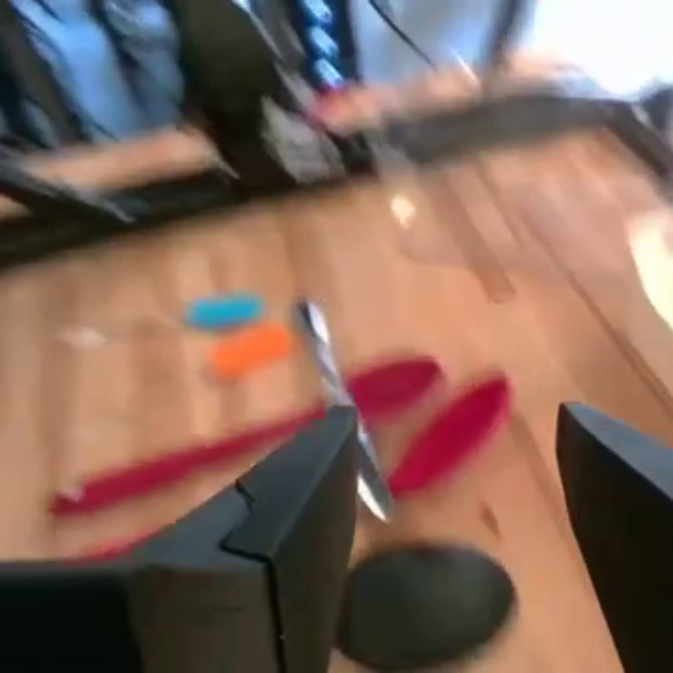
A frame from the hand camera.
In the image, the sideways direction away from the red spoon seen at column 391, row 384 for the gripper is right.
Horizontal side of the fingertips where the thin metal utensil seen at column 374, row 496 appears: left
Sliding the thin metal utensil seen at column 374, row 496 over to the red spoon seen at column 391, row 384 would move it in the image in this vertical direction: up.
